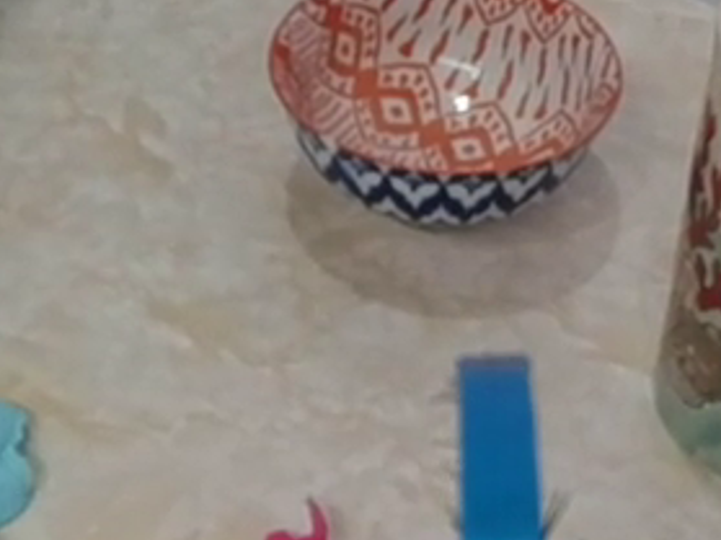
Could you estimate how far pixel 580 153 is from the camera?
0.420m

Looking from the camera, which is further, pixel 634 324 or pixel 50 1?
pixel 50 1

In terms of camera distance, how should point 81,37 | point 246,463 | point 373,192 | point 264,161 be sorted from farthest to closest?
point 81,37 > point 264,161 > point 373,192 > point 246,463

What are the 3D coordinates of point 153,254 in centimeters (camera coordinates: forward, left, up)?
(45.2, 7.1, 0.6)

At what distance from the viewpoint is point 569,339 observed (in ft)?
1.404

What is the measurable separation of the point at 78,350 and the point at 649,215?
0.206m

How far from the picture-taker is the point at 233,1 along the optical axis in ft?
1.829

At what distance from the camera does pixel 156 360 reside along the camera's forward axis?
0.418m

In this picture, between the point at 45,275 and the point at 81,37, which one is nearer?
the point at 45,275

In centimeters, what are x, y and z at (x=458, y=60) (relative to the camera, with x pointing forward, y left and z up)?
(49.3, -3.6, 7.8)

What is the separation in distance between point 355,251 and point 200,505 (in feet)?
0.375

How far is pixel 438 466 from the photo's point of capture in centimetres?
39.1

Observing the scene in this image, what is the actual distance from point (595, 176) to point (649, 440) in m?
0.123

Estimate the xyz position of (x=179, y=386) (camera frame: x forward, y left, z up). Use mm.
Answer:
(411, 57, -36)

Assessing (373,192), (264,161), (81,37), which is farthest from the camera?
(81,37)

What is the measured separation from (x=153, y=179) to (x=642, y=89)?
197 mm

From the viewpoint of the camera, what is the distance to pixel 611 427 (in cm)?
40.3

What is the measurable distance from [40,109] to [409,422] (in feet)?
0.666

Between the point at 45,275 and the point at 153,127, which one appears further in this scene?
the point at 153,127

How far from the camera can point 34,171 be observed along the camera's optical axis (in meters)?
0.481

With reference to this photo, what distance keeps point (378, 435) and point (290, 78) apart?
0.127 meters

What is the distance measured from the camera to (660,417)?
406mm

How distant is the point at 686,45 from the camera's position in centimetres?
54.7
